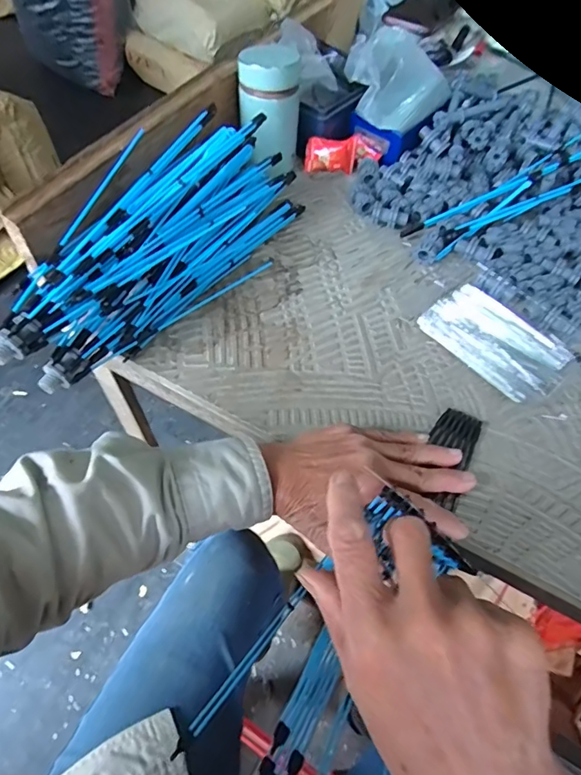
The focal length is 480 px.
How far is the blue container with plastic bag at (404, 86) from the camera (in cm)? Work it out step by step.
Endpoints: (348, 54), (416, 143)
True size ≈ 13.3 cm
Size in pixels = sqrt((416 - 348)^2 + (143 - 54)^2) = 112 px
Distance from the camera = focal length * true size / size in pixels = 480 * 13.3 / 112 = 57.0 cm
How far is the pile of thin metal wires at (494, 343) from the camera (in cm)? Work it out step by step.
Endpoints: (438, 300), (554, 387)
True size ≈ 13.4 cm
Size in pixels = sqrt((554 - 438)^2 + (387 - 300)^2) = 145 px
Distance from the camera = focal length * true size / size in pixels = 480 * 13.4 / 145 = 44.4 cm
